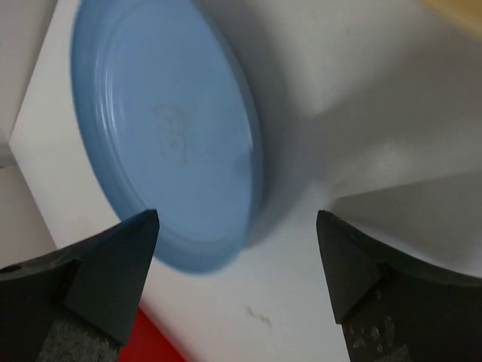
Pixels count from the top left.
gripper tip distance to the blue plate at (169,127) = 10.5 cm
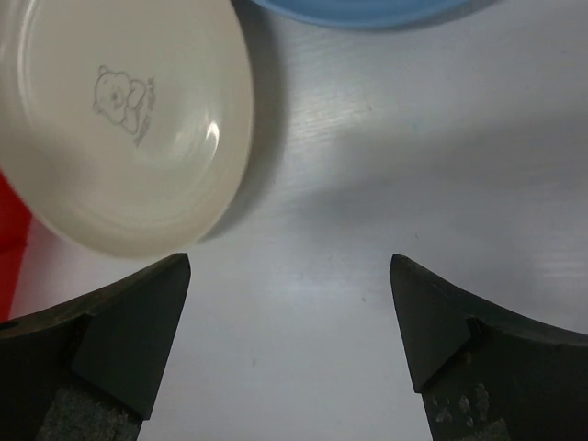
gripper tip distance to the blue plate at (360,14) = 11.6 cm
